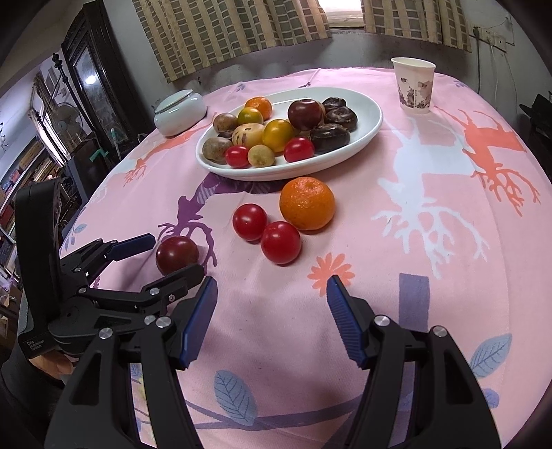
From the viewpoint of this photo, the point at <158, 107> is 411 millimetres away.
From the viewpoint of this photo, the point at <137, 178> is 351 millimetres away.
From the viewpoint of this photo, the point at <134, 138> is 1142 millimetres away.
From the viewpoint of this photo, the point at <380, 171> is 189 millimetres away.
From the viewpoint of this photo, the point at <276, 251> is 147 millimetres away.
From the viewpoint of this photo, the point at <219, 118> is 287 millimetres away.
